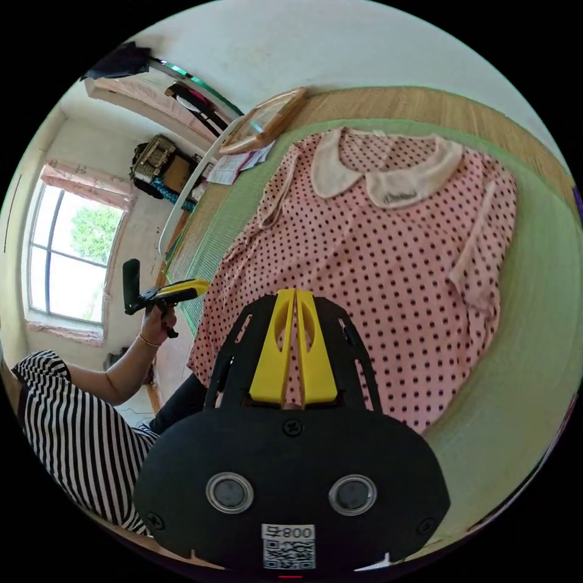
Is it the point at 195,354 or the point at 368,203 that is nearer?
the point at 368,203

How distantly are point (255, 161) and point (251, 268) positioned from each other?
479 millimetres

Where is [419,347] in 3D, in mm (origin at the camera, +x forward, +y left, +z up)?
(184, -167, -66)

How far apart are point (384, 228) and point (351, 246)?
0.206 ft

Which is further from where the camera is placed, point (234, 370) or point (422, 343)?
point (422, 343)

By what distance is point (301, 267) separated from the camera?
314mm

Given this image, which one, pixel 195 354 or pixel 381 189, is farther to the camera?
pixel 195 354

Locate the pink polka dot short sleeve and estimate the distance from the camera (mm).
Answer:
[375,266], 241 mm

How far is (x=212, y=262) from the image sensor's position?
51.3 cm

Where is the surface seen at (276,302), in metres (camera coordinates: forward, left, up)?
(0.103, 0.010, -0.003)

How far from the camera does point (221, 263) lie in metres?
0.45

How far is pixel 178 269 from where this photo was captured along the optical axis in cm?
68.1

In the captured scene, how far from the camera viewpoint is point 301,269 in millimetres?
313

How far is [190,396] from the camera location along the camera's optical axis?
41.3cm

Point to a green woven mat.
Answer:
(522, 365)

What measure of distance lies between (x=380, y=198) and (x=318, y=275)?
0.18 metres

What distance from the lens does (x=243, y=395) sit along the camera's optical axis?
5.9 cm

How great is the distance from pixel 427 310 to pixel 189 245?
2.791 ft

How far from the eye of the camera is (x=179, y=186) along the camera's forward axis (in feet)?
5.73
